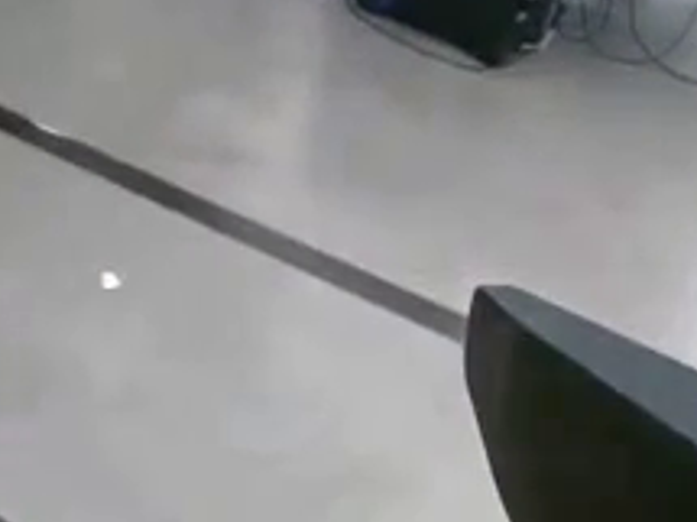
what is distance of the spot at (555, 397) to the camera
It's roughly 9.4 centimeters from the lens.
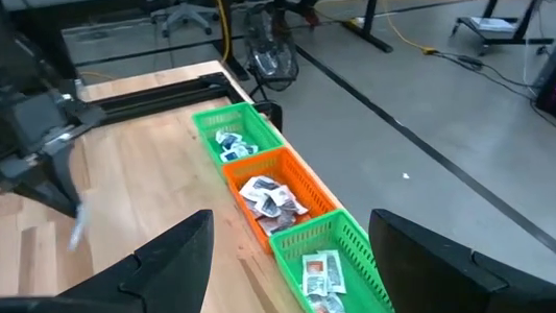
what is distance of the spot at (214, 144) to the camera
It's roughly 62.4 centimeters from the lens.
